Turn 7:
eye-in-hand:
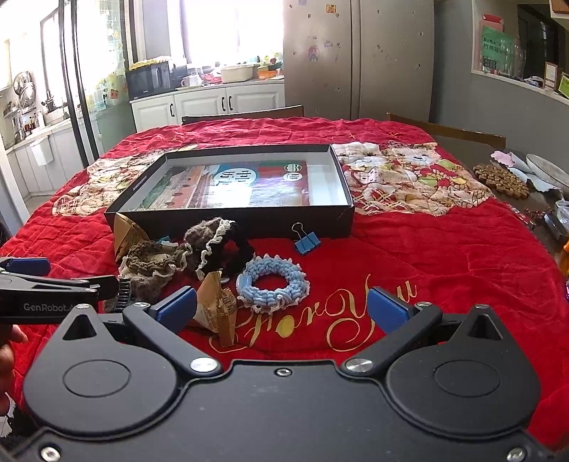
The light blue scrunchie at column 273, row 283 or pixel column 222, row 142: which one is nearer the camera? It's the light blue scrunchie at column 273, row 283.
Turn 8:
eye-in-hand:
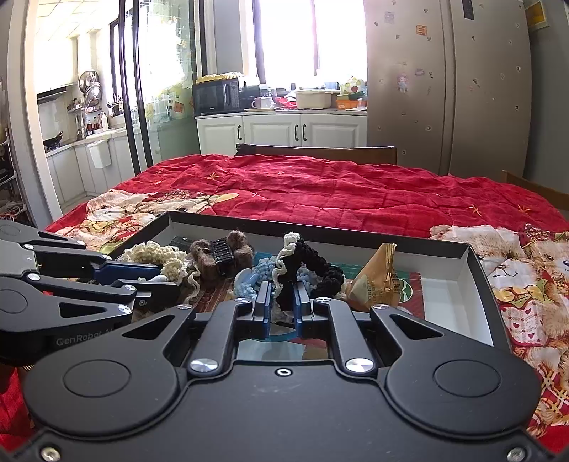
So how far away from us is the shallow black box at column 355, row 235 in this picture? Looks like 0.231 metres.
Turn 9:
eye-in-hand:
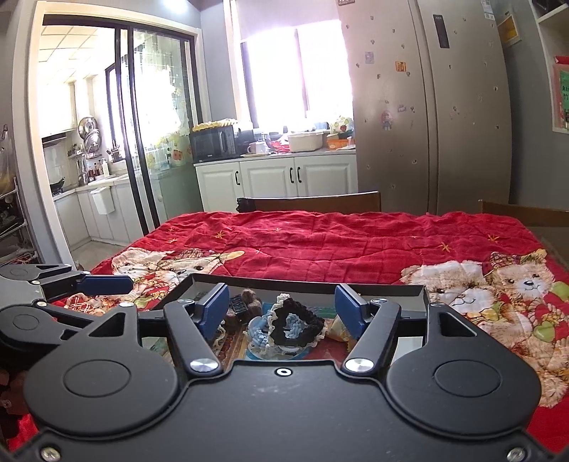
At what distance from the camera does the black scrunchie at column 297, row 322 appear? I'd say 0.283 metres.
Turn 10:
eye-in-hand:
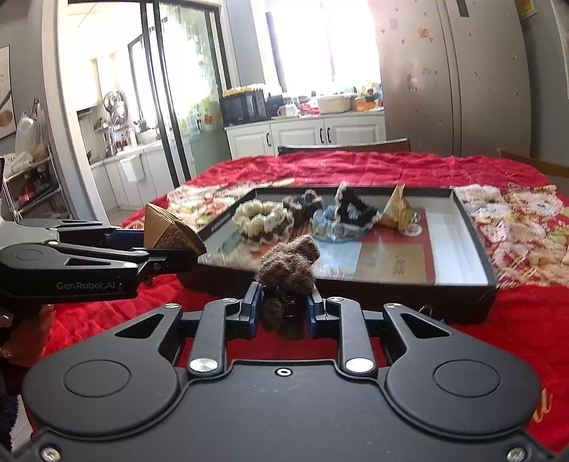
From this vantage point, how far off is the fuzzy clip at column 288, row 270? It's 0.123 metres away.
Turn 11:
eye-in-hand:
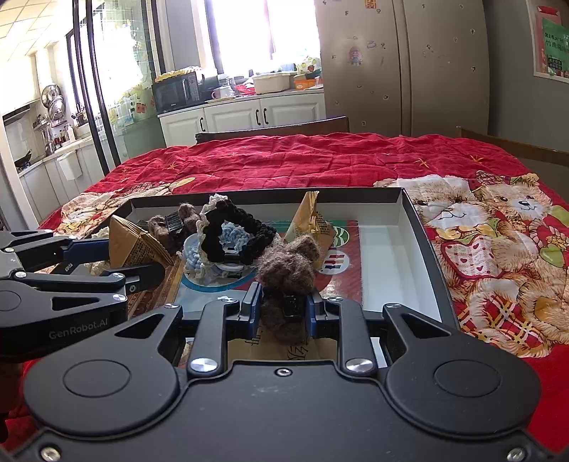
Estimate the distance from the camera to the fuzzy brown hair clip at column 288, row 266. The camera is 0.124 metres from the fuzzy brown hair clip at column 288, row 266.
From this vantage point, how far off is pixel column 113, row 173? About 0.572 metres from the camera.
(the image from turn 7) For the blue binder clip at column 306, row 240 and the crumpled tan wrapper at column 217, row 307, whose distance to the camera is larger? The blue binder clip sits farther back.
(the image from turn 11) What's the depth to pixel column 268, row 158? Pixel column 268, row 158 sits about 0.450 metres away.
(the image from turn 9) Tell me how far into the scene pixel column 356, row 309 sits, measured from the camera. About 0.097 metres from the camera.
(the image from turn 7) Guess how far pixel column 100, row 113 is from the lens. Roughly 1.653 metres.
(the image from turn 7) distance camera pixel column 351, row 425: I'd say 0.038 metres.
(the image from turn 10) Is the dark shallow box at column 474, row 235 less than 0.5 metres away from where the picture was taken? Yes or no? Yes
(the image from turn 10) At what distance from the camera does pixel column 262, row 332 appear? I'd say 0.212 metres.
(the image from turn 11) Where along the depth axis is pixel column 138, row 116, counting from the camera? It's about 1.863 metres away.
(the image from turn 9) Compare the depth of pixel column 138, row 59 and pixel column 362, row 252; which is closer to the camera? Pixel column 362, row 252 is the nearer one.
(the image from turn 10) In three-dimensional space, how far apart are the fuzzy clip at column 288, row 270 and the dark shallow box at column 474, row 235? Around 0.225 metres, point to point.
